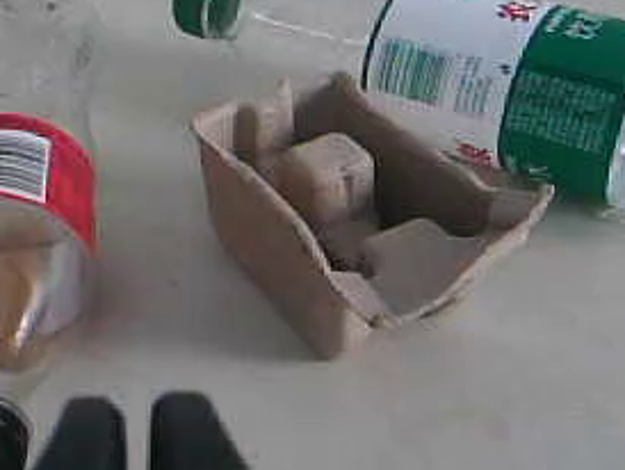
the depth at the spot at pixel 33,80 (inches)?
18.9 inches.
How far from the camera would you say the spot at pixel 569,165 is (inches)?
16.1 inches.
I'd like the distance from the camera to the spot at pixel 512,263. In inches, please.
16.0 inches.
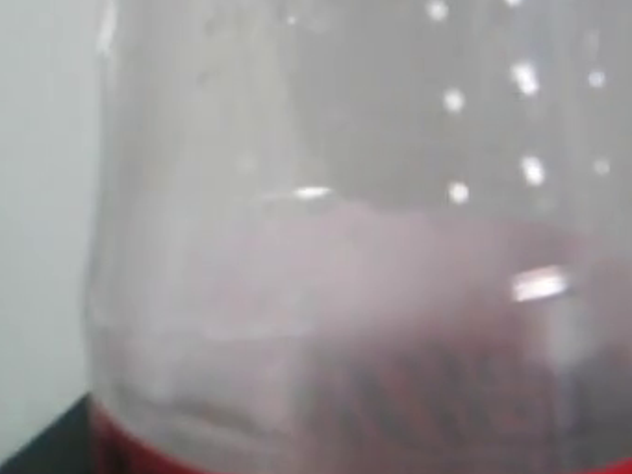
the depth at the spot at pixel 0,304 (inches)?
32.1 inches.
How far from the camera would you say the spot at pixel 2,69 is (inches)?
30.1 inches.
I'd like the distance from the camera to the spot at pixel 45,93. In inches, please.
30.7 inches.
